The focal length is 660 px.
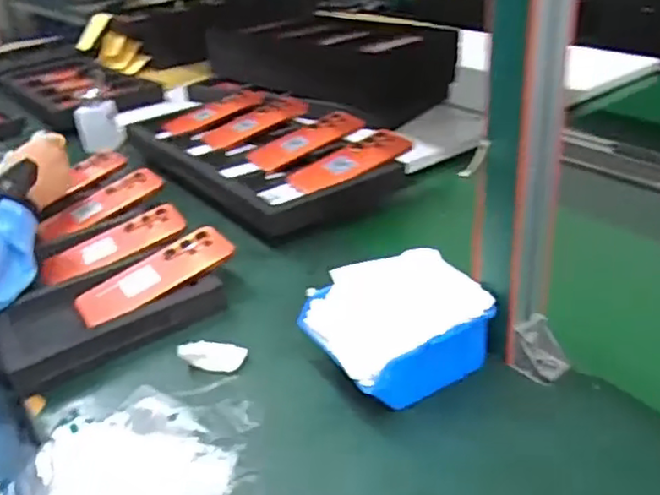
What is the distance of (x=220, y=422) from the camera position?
56.2 cm

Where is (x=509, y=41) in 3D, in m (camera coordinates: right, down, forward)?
(0.124, -0.142, 0.458)

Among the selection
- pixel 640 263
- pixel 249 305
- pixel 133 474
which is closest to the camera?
pixel 133 474

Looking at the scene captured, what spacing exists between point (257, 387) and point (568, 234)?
1.725 ft

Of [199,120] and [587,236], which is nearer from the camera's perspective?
[587,236]

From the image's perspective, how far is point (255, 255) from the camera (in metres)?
0.774

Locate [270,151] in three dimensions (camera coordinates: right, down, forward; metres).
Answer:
(-0.086, -0.138, 0.952)

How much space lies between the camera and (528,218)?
51.8 centimetres

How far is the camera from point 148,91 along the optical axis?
124.3 centimetres

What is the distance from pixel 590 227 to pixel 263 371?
0.530 m

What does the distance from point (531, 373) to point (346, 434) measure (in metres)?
0.169

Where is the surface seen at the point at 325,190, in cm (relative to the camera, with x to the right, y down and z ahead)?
(-0.5, -7.1, 82.5)

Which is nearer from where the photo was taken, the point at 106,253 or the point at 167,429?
the point at 167,429

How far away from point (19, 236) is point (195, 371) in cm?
27.1

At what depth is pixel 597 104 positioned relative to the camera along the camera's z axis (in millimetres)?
1201

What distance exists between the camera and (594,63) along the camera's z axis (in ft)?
4.014

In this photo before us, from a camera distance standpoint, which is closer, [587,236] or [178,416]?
[178,416]

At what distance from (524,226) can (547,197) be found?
2.9 cm

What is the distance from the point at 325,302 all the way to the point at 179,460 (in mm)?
180

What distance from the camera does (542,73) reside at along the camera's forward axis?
1.532ft

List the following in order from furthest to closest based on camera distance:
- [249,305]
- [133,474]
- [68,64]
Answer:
[68,64], [249,305], [133,474]

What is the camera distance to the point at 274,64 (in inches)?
51.37

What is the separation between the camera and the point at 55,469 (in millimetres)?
516
